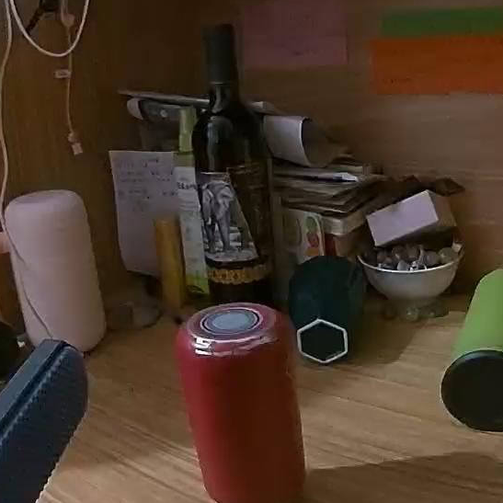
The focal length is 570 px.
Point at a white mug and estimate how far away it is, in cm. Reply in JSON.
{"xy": [49, 240], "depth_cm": 47.8}
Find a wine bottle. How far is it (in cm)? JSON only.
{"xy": [228, 129], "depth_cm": 53.0}
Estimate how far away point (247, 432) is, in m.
0.274
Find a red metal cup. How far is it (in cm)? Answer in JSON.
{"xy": [233, 352], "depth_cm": 26.5}
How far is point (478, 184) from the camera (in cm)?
61.0
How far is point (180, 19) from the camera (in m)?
0.723
